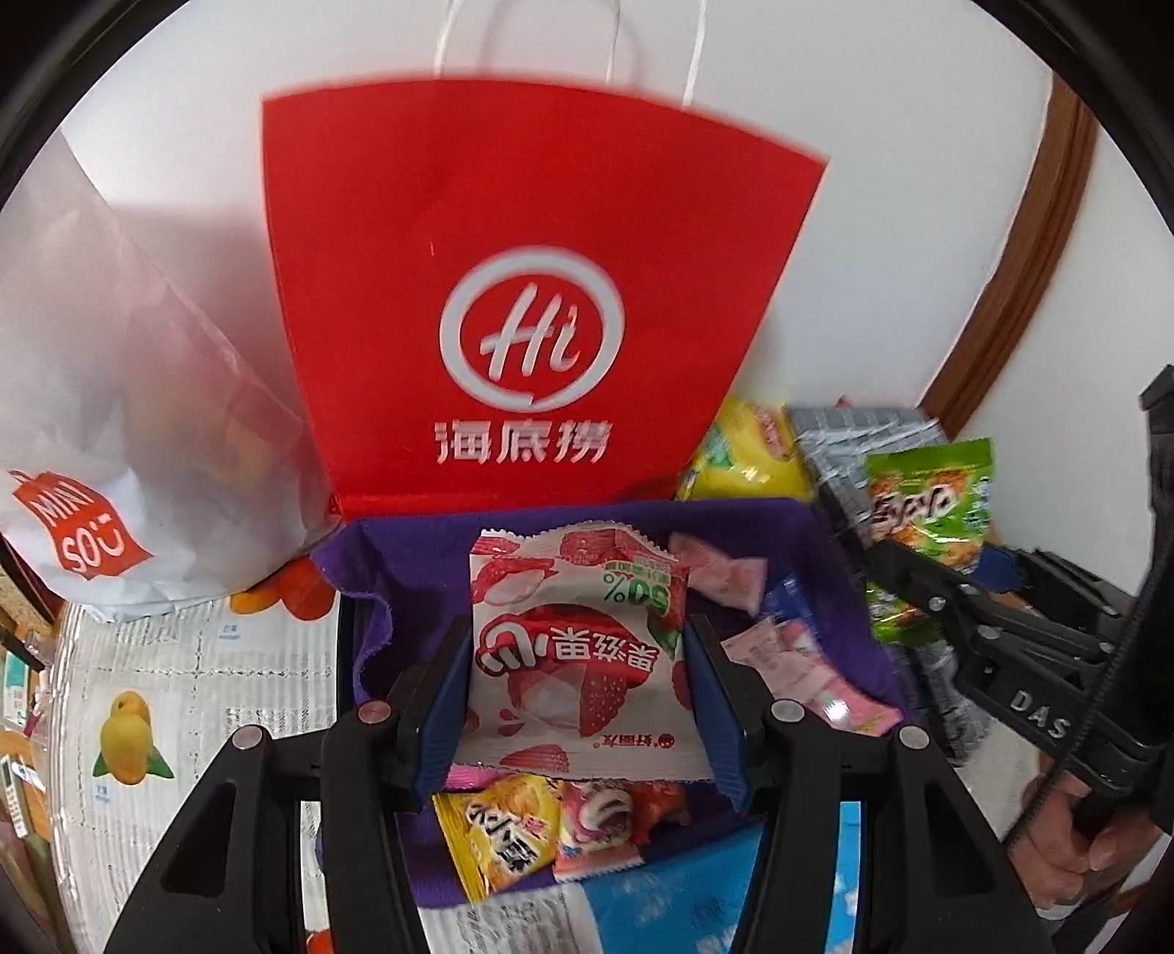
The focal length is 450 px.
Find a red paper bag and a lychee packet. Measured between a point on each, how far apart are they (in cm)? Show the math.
Red paper bag: pixel (527, 282), depth ≈ 16.8 cm
Lychee packet: pixel (577, 687), depth ≈ 9.7 cm
Difference across the image ≈ 13.5 cm
Depth difference = 16.8 − 9.7 = 7.1 cm
Total distance = √(difference across the image² + depth difference²) = √(13.5² + 7.1²) = 15.3 cm
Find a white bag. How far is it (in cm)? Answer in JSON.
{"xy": [210, 468], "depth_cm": 17.0}
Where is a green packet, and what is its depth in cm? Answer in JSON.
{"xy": [931, 494], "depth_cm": 13.4}
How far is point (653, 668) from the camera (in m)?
0.102
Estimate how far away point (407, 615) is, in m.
0.246
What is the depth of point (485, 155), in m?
0.120
